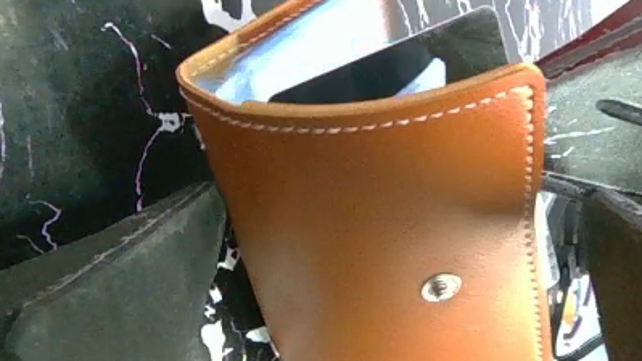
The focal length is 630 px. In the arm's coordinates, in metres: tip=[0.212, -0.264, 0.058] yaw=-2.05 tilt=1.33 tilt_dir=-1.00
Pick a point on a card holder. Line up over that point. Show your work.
Card holder: at (382, 215)
Going straight down, the gripper lands at: (230, 199)
Offset right in the picture ≈ -0.019 m, ignoring height (the point only appears right of the landing spot because of the viewpoint)
Offset up in the picture ≈ -0.003 m
Picture right, in the arm's axes = (cos(yaw), sin(yaw)) = (cos(-2.05), sin(-2.05)) = (-0.461, -0.887)
Picture up, in the arm's axes = (-sin(yaw), cos(yaw)) = (0.887, -0.461)
Move = offset right · picture right + offset up · picture up = -0.019 · (-0.461, -0.887) + (-0.003) · (0.887, -0.461) = (0.006, 0.018) m
Target = tip + move = (0.212, -0.264) + (0.006, 0.018) = (0.218, -0.246) m
Length of the move = √(0.006² + 0.018²) = 0.019 m
Lined up before moving (within 0.02 m)? 0.019 < 0.02, so yes
